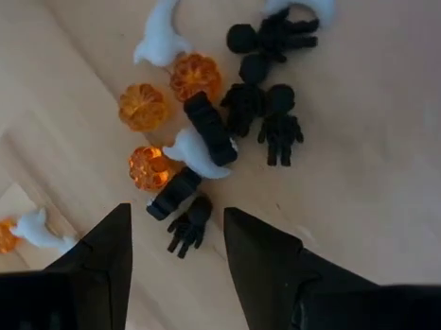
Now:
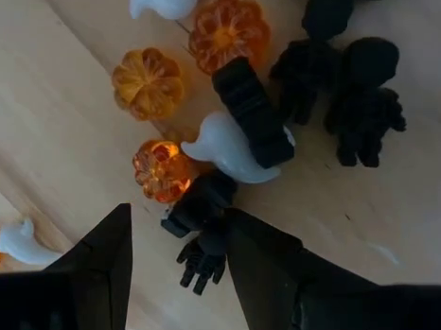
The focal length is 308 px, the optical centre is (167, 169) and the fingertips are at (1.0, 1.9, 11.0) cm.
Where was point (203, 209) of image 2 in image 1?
[178, 196]
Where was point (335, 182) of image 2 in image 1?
[266, 178]
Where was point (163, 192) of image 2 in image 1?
[149, 184]
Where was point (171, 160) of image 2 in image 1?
[155, 159]
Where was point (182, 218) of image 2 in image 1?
[163, 204]
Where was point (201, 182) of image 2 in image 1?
[175, 175]
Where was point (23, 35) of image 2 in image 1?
[56, 70]
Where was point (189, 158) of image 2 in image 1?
[168, 158]
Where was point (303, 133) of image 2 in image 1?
[243, 143]
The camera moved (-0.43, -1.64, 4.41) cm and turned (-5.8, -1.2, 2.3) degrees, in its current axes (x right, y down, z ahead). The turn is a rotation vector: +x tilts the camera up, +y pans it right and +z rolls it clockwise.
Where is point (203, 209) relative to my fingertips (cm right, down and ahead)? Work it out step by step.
In image 1: (178, 196)
Lens distortion: small
Corrected for the turn = (178, 196) rotated by (5.8, 1.2, -2.3) degrees = (185, 164)
Shift in y = 164 − 209 = -45 px
Pixels from centre = 164 − 169 = -5 px
Depth = (focal length × move down − pixels from centre × move ahead) / shift = (308 × (-1.64) − (-5) × 4.41) / (-45) = (-505.12 − (-22.05)) / (-45) = -483.07 / (-45) = 10.7 cm
Right of the camera = (x − centre x) × depth / focal length = (203 − 167) × 10.7 / 308 = 1.3 cm
Down from the camera = (y − centre y) × depth / focal length = (209 − 169) × 10.7 / 308 = 1.4 cm
From the fingertips = (right, down, depth) − fingertips = (1.3, 1.4, 10.7) − (1.0, 1.9, 11.0) = (0.3, -0.5, -0.3) cm
Would closing now pinch that exact spot? yes
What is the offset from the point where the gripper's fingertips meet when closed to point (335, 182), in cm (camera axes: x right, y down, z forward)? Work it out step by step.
In image 1: (266, 178)
Lens distortion: small
Corrected for the turn = (266, 178) rotated by (5.8, 1.2, -2.3) degrees = (273, 143)
Shift in x = 273 − 335 = -62 px
Pixels from centre = 273 − 167 = 106 px
Depth = (focal length × move right − pixels from centre × move ahead) / shift = (308 × (-0.43) − 106 × 4.41) / (-62) = (-132.44 − 467.46) / (-62) = -599.9 / (-62) = 9.7 cm
Right of the camera = (x − centre x) × depth / focal length = (335 − 167) × 9.7 / 308 = 5.3 cm
Down from the camera = (y − centre y) × depth / focal length = (182 − 169) × 9.7 / 308 = 0.4 cm
From the fingertips = (right, down, depth) − fingertips = (5.3, 0.4, 9.7) − (1.0, 1.9, 11.0) = (4.3, -1.5, -1.3) cm
Would closing now pinch that exact spot? maybe
